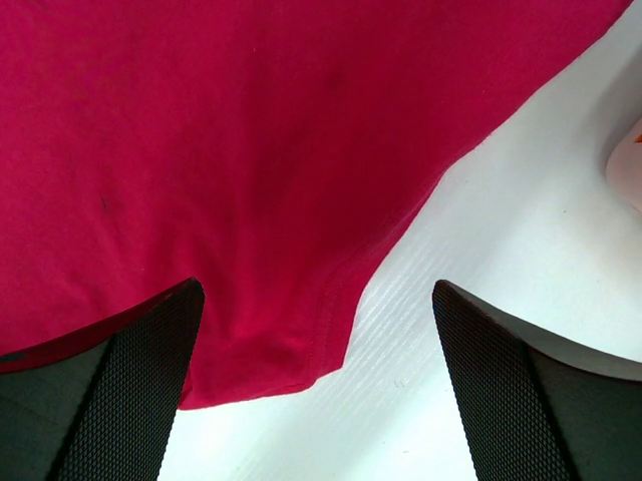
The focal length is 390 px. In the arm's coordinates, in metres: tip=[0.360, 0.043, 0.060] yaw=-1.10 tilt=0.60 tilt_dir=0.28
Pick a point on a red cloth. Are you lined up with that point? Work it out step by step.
Red cloth: at (253, 147)
Going straight down, the gripper lands at: (305, 256)
Gap right in the image ≈ -0.023 m
Gap up in the image ≈ 0.050 m
Image right, in the arm's axes = (cos(yaw), sin(yaw)) = (cos(-1.10), sin(-1.10)) = (0.454, -0.891)
Image up, in the arm's axes = (-sin(yaw), cos(yaw)) = (0.891, 0.454)
Move = gap right × image right + gap up × image up = -0.023 × (0.454, -0.891) + 0.050 × (0.891, 0.454) = (0.034, 0.043) m
New position = tip + move = (0.360, 0.043) + (0.034, 0.043) = (0.394, 0.086) m
Distance to move = √(0.034² + 0.043²) = 0.055 m
Lined up (within 0.02 m)? 0.055 ≥ 0.02, so no
